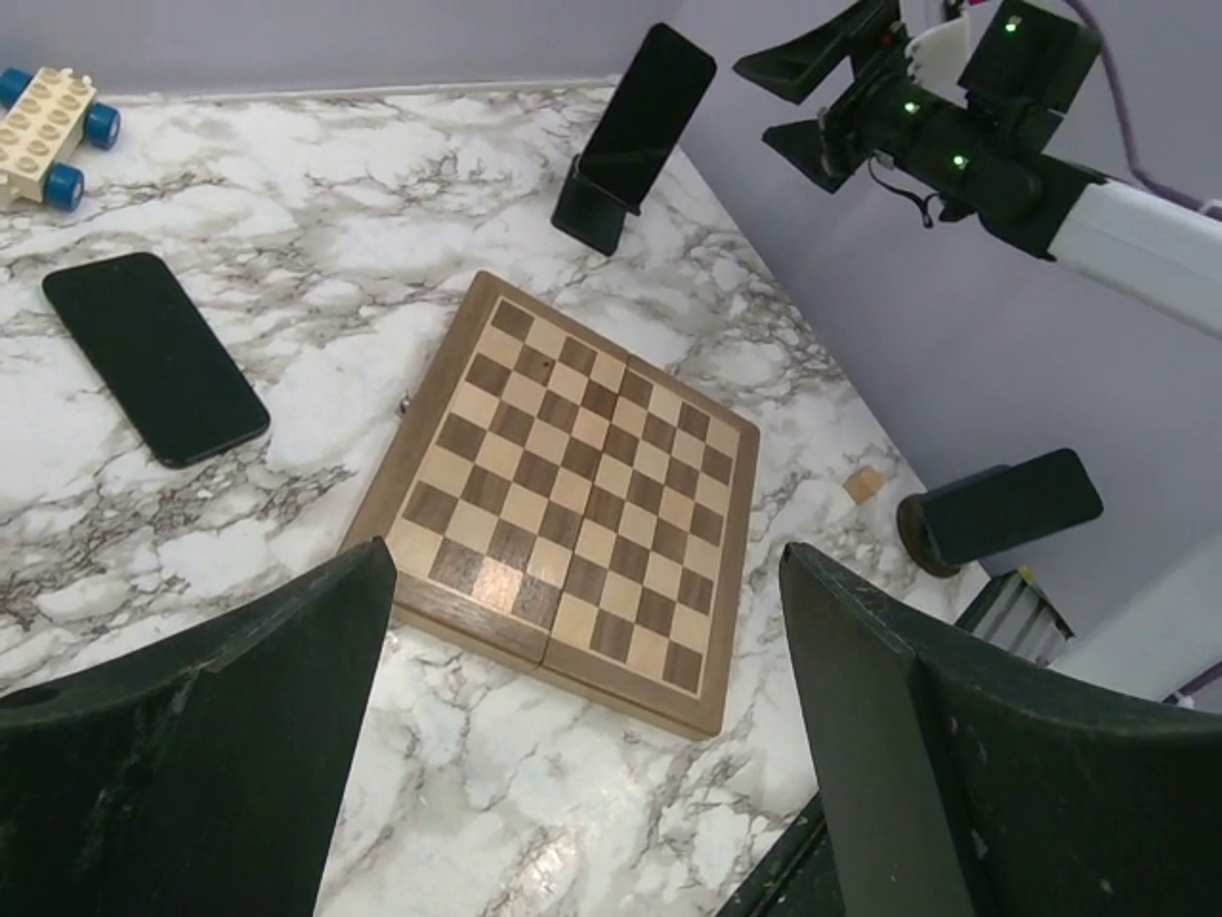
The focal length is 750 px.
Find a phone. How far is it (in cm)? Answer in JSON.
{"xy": [128, 314], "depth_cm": 46.6}
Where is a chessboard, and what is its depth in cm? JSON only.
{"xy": [558, 501], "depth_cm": 54.3}
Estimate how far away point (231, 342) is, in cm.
50.0
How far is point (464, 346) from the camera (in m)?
0.57
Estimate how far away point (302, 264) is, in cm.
55.6
